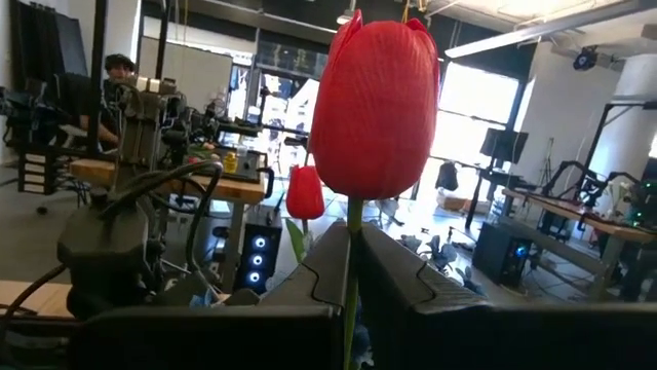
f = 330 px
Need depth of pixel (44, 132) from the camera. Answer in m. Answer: 1.405 m.
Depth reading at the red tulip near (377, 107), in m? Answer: 0.091 m.
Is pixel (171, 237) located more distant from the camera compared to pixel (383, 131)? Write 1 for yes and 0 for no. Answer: 1
